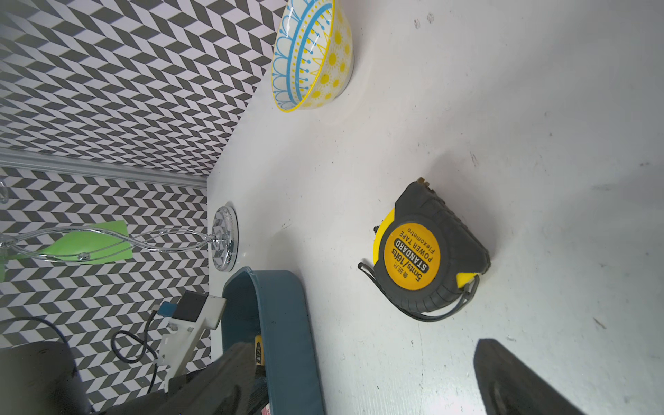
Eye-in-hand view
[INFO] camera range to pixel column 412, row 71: 7.8 inches
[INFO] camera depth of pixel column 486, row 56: 6.1 inches
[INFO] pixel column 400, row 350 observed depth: 7.7 inches
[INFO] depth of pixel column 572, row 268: 4.8 inches
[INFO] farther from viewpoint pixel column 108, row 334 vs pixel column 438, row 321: pixel column 108, row 334
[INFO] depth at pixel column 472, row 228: 6.2 inches
